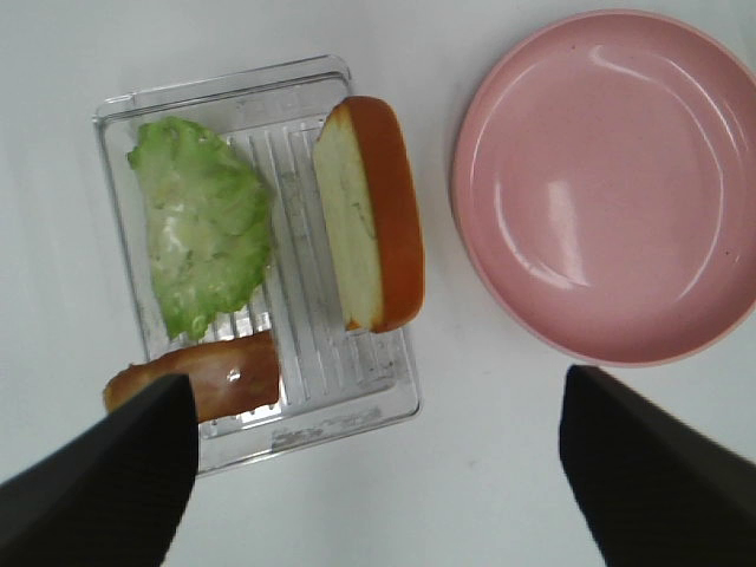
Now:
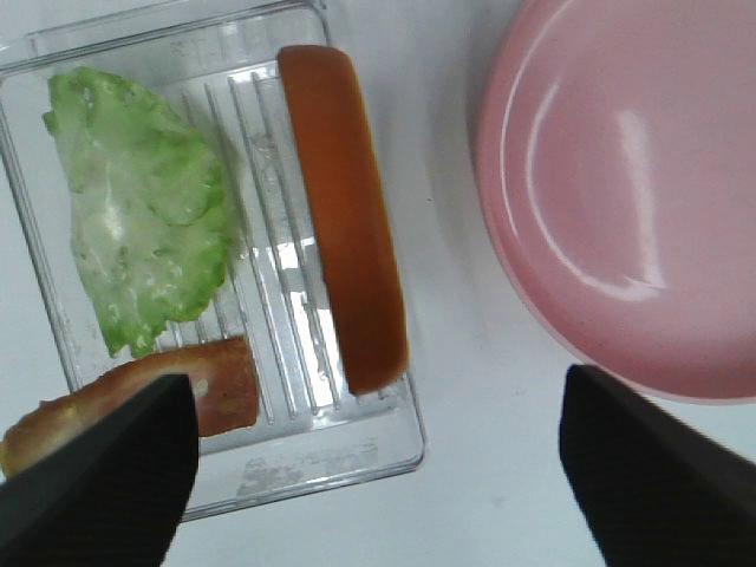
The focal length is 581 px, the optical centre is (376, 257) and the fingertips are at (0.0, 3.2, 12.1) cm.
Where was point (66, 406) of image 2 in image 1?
[144, 372]
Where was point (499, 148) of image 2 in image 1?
[469, 182]
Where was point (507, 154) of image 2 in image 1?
[475, 187]
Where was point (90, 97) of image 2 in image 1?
[176, 138]
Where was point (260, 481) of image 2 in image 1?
[288, 438]
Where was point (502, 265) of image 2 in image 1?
[475, 268]
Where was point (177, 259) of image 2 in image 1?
[229, 261]
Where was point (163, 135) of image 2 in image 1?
[224, 168]
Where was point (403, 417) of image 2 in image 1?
[399, 390]
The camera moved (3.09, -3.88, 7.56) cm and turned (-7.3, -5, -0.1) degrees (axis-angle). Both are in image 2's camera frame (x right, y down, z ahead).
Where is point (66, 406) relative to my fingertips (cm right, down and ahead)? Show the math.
Same point in image 1: (144, 372)
Lens distortion: small
Corrected for the turn = (144, 372) rotated by (7.3, 5, 0.1) degrees = (204, 294)
Disparity in x = 204 - 66 = 138 px
Pixels from centre = 204 - 376 = -172 px
Depth = (focal length * move right - pixels from centre * move ahead) / disparity = (581 * 3.09 - (-172) * 7.56) / 138 = (1795.29 - (-1300.32)) / 138 = 3095.61 / 138 = 22.4 cm
Right of the camera ≈ -11.7 cm
Down from the camera ≈ 5.7 cm
Offset = (right, down, depth) - fingertips = (-11.7, 5.7, 22.4) - (0.0, 3.2, 12.1) = (-11.7, 2.5, 10.3) cm
Between the fingers? no
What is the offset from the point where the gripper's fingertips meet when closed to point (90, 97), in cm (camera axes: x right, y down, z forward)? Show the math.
Same point in image 1: (176, 138)
Lens distortion: small
Corrected for the turn = (176, 138) rotated by (7.3, 5, 0.1) degrees = (226, 62)
Disparity in x = 226 - 90 = 136 px
Pixels from centre = 226 - 376 = -150 px
Depth = (focal length * move right - pixels from centre * move ahead) / disparity = (581 * 3.09 - (-150) * 7.56) / 136 = (1795.29 - (-1134)) / 136 = 2929.29 / 136 = 21.5 cm
Right of the camera ≈ -10.4 cm
Down from the camera ≈ -5.9 cm
Offset = (right, down, depth) - fingertips = (-10.4, -5.9, 21.5) - (0.0, 3.2, 12.1) = (-10.4, -9.1, 9.4) cm
Between the fingers? no
